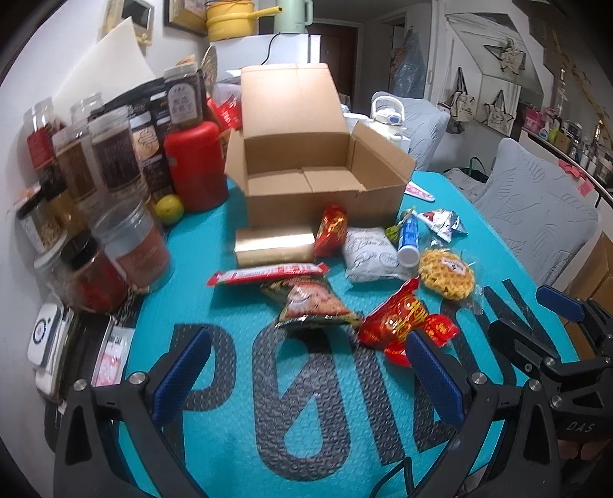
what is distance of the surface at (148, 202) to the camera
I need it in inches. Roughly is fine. That's 11 inches.
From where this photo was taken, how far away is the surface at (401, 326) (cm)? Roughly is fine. I'd say 21 centimetres.
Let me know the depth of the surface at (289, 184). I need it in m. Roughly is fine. I'd say 0.45 metres.
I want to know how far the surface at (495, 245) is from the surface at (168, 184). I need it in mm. Somewhere around 647 millimetres.
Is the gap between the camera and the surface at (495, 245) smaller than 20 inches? Yes
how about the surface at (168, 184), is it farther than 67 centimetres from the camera No
